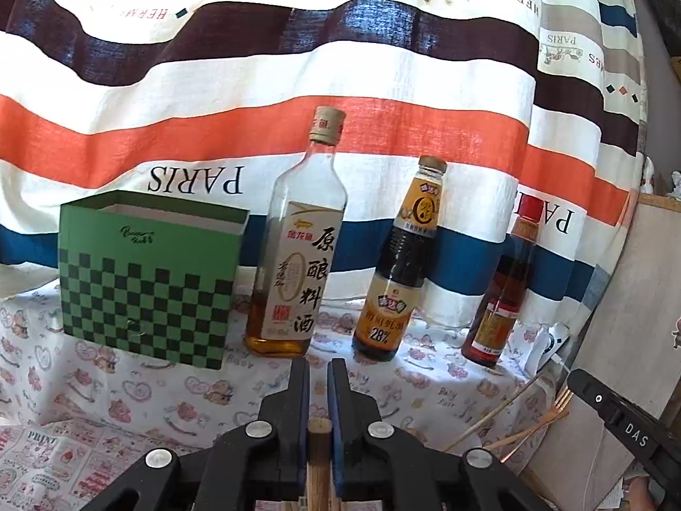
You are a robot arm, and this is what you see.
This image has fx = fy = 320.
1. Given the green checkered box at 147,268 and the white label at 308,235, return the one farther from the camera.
The white label
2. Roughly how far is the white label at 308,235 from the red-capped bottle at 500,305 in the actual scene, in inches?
About 11.5 inches
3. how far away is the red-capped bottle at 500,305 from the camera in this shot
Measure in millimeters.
About 393 millimeters
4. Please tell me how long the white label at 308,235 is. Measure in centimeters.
About 13.6 centimeters
